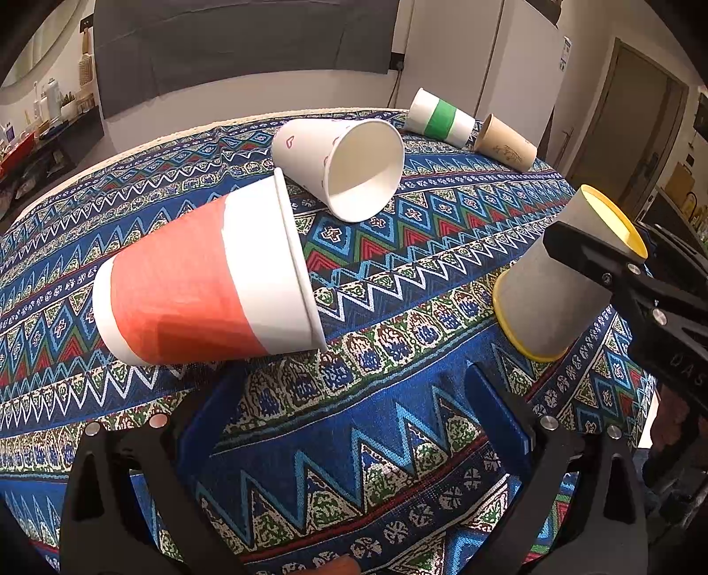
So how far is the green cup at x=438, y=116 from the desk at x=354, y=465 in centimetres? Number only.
38.9
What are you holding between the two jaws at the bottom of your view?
Nothing, the jaws are empty.
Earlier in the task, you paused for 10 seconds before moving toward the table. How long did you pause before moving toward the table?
10 seconds
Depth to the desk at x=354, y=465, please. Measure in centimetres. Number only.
9.6
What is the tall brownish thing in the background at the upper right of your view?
A door.
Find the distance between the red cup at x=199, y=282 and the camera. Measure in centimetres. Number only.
7.5
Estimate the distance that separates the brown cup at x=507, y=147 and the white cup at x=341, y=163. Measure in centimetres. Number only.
27.9
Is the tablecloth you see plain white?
No, it's blue with colorful patterns.
